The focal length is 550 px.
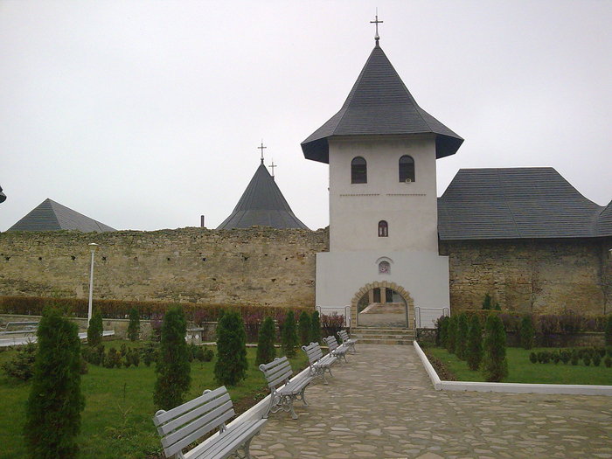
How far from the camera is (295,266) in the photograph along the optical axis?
69.3ft

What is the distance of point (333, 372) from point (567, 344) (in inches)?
341

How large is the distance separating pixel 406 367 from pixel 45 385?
8513mm

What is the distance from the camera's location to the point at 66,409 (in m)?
4.27

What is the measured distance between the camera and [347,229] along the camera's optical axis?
67.2 ft

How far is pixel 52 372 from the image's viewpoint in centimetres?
434

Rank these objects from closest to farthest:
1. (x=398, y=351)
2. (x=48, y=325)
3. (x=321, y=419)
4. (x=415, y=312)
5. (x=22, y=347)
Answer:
1. (x=48, y=325)
2. (x=321, y=419)
3. (x=22, y=347)
4. (x=398, y=351)
5. (x=415, y=312)

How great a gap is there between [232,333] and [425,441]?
3937mm

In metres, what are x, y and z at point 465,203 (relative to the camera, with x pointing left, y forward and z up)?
(-6.17, 21.39, 1.01)

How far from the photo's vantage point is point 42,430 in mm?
4152

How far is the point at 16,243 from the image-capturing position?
882 inches

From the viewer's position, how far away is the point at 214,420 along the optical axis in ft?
15.3

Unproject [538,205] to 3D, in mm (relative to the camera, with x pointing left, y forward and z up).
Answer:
(-8868, 21047, 932)

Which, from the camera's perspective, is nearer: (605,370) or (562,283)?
(605,370)

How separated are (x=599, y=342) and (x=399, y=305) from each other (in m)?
18.8

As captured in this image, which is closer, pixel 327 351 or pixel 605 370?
pixel 605 370

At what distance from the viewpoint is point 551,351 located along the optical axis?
47.7ft

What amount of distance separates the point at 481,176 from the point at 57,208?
2123cm

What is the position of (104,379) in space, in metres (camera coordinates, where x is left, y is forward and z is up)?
(3.17, 8.70, -2.35)

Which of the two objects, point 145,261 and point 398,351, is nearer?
point 398,351

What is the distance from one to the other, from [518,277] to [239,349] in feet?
46.6

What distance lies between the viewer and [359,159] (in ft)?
68.2

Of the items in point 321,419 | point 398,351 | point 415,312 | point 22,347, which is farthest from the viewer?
point 415,312
